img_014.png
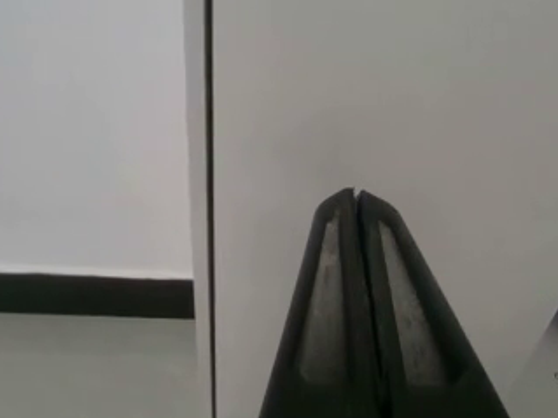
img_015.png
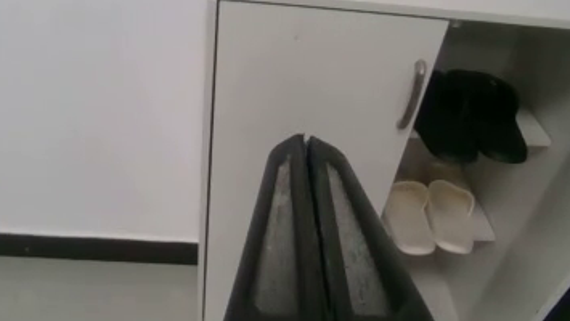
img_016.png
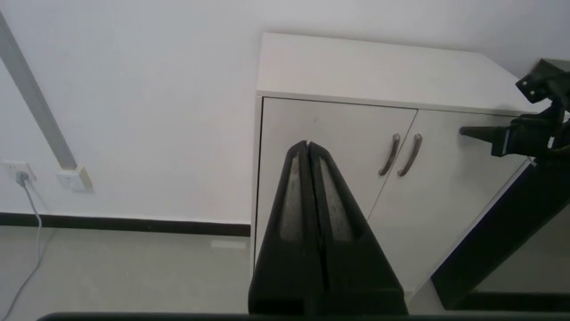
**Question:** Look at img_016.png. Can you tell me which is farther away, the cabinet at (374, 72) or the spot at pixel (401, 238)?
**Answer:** The spot at pixel (401, 238) sits farther back.

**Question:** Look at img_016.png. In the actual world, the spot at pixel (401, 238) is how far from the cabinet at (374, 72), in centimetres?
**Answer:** Approximately 34.8 centimetres.

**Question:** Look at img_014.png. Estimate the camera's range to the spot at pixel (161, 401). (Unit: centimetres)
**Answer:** Around 59.2 centimetres.

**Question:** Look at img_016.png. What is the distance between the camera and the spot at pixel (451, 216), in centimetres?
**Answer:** Looks like 55.6 centimetres.

